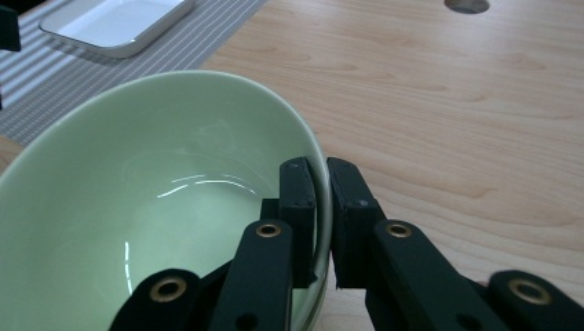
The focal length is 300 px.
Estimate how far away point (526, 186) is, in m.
0.211
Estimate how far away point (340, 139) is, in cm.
24.6
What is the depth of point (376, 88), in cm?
27.8
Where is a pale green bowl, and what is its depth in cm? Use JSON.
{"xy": [134, 189], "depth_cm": 16.7}
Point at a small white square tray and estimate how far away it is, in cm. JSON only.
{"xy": [110, 26], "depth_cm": 37.6}
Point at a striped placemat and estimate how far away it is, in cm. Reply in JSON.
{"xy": [54, 75], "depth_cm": 32.5}
